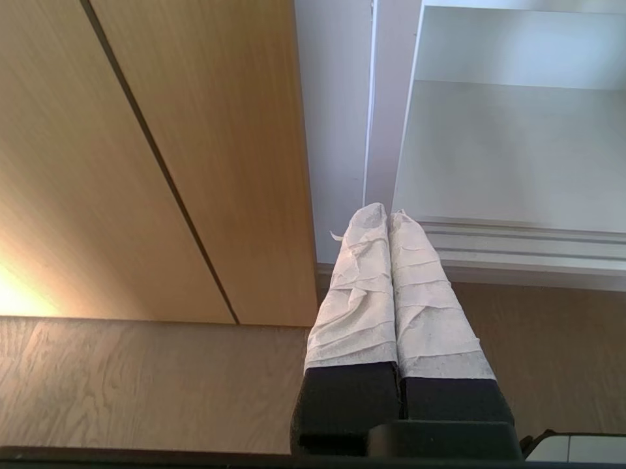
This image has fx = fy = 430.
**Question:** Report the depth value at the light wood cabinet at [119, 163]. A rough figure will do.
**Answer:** 47 centimeters

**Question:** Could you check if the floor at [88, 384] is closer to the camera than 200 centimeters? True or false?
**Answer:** true

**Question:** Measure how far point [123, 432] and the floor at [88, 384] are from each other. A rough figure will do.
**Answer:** 12 centimeters

